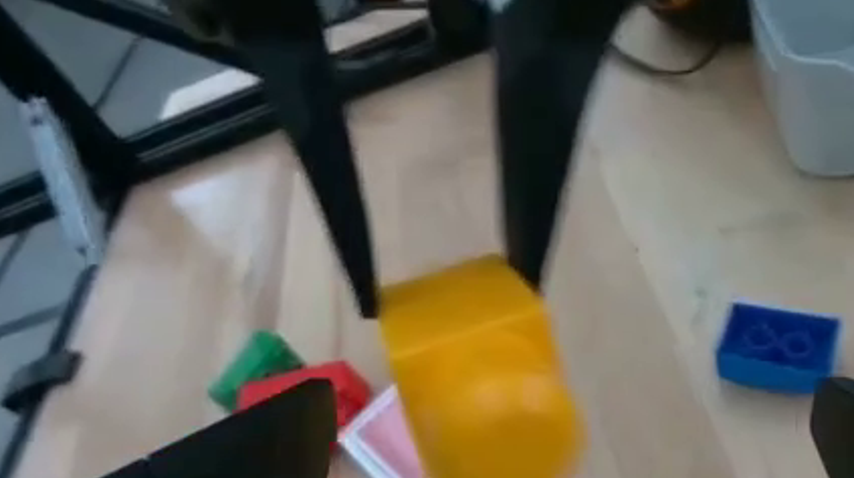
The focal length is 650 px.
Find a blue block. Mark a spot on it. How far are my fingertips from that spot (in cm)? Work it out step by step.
Where the fingertips would meet: at (572, 403), depth ~ 10.9 cm
Blue block: at (780, 347), depth ~ 28.7 cm
Forward = object depth - fingertip depth = 28.7 - 10.9 = 17.8 cm
Right of the fingertips ~ 10.9 cm
Down from the fingertips ~ 0.6 cm
Straight-line distance = sqrt(forward**2 + right**2 + down**2) = sqrt(17.8**2 + 10.9**2 + 0.6**2) = 20.9 cm
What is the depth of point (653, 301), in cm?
35.1
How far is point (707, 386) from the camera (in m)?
0.308
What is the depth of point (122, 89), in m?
2.948
